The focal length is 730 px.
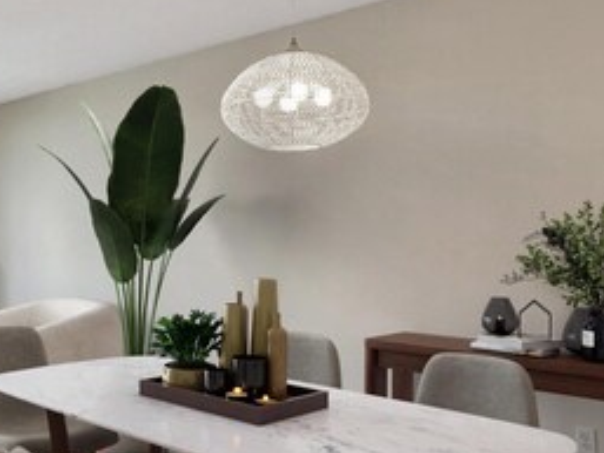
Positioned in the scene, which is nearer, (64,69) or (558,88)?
(558,88)

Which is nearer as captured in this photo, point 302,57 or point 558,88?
point 302,57

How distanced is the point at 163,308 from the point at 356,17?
221 centimetres

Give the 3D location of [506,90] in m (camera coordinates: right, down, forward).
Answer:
(0.87, -0.60, 3.52)

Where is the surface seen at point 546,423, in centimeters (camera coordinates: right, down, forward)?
(101, 85, 338)

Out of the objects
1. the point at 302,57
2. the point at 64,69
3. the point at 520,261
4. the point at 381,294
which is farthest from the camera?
the point at 64,69

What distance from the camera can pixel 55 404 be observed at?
198 centimetres

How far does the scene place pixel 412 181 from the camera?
3.75 m

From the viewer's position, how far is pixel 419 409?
221cm

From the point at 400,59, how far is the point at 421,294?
1.16m

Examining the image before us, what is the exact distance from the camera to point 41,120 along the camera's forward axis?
18.5 feet

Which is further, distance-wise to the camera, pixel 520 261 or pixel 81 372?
pixel 520 261

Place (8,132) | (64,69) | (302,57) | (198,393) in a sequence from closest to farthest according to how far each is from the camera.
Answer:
(198,393), (302,57), (64,69), (8,132)

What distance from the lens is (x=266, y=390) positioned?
2.11 m

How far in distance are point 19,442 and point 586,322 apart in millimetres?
2177

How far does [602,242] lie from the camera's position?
3.00 metres

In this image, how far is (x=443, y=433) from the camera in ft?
6.41

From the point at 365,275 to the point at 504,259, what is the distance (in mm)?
692

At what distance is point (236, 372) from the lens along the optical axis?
7.05ft

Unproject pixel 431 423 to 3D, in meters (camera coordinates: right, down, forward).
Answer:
(0.33, 0.53, 2.04)

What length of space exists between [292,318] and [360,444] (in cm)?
235

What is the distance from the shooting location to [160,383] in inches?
86.8

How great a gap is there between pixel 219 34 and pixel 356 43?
83cm
